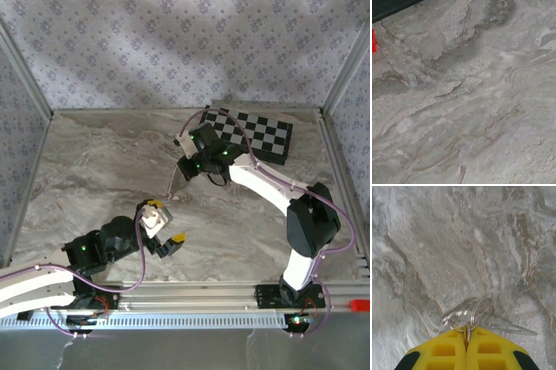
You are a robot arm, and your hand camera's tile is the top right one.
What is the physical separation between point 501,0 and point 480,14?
5.4 centimetres

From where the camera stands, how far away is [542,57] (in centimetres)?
44.1

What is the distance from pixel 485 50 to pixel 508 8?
0.370ft

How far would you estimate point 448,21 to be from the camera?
0.51m

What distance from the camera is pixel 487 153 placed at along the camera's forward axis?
1.099 feet

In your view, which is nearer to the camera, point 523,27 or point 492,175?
point 492,175

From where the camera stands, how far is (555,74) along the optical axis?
417mm

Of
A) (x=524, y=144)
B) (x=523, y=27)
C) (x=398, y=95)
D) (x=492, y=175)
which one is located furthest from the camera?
(x=523, y=27)

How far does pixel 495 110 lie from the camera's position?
377mm

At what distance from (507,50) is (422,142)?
0.609 feet

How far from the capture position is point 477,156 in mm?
334

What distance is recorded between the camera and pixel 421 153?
33.7cm

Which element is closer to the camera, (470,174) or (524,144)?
(470,174)

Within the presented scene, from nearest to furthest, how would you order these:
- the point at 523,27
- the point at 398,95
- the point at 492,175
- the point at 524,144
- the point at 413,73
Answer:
the point at 492,175 → the point at 524,144 → the point at 398,95 → the point at 413,73 → the point at 523,27

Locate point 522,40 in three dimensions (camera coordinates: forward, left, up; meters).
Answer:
(0.470, -0.081, 0.072)

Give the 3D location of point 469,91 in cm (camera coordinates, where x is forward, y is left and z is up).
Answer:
(40.0, -0.6, 0.0)

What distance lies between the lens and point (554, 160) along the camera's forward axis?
32.7 centimetres

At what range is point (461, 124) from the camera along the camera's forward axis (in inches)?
14.32

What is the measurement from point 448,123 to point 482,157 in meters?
0.06

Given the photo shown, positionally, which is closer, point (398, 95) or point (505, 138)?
point (505, 138)

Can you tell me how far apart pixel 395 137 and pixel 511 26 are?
25.0cm

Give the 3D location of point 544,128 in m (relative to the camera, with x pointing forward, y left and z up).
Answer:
(0.356, -0.086, -0.040)

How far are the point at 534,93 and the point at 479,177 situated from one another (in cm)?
13.3
